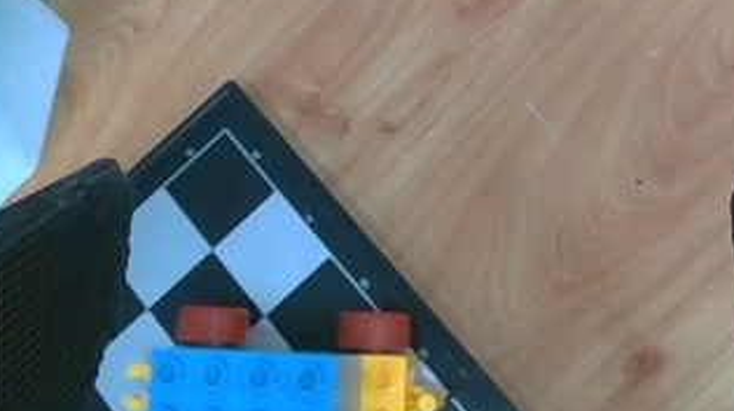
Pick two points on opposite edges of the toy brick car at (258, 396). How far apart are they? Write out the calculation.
Real span: about 10.1 cm
Opposite edges: (146, 393), (440, 403)
Span in the image = sqrt((440 - 146)^2 + (403 - 393)^2) = 294 px
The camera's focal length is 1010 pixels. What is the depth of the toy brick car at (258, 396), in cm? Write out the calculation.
Depth = focal length * real span / span in the image = 1010 * 10.1 / 294 = 34.7 cm
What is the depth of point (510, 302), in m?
0.405
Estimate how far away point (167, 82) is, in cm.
45.6
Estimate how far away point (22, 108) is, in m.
0.445
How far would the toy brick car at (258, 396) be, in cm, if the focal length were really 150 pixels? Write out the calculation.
Depth = focal length * real span / span in the image = 150 * 10.1 / 294 = 5.2 cm
